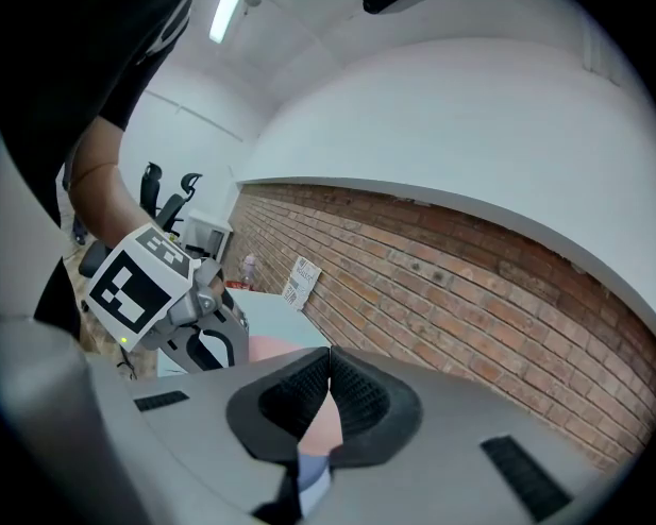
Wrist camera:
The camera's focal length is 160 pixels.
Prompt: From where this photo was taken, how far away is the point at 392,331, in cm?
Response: Close to 54.4 cm.

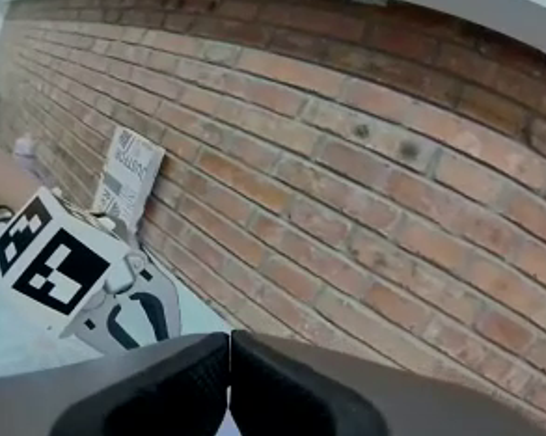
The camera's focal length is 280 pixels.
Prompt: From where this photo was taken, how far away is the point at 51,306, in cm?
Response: Close to 15.0 cm.

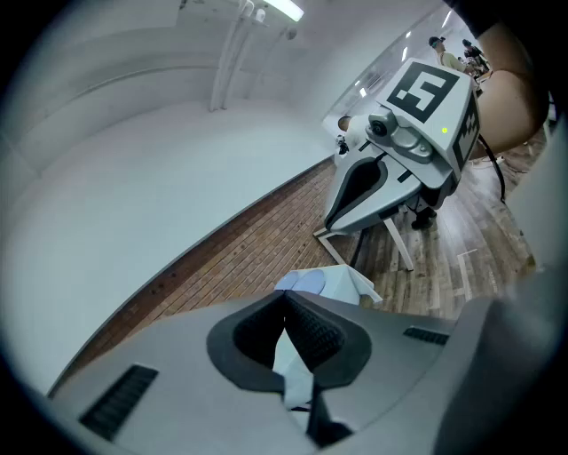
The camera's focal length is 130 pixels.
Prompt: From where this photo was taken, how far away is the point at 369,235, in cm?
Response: Close to 201.9 cm.

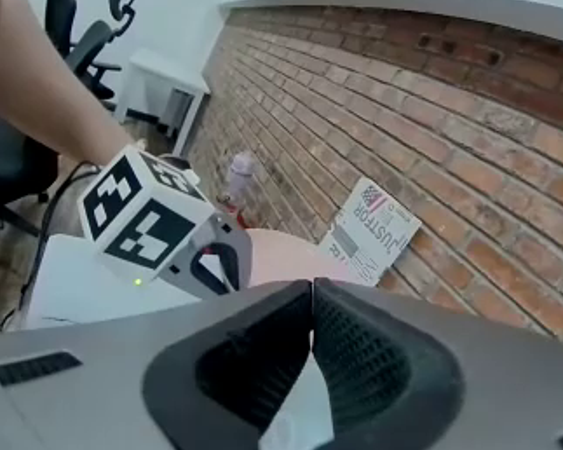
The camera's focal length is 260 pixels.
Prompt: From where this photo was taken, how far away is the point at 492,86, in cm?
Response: Close to 38.3 cm.

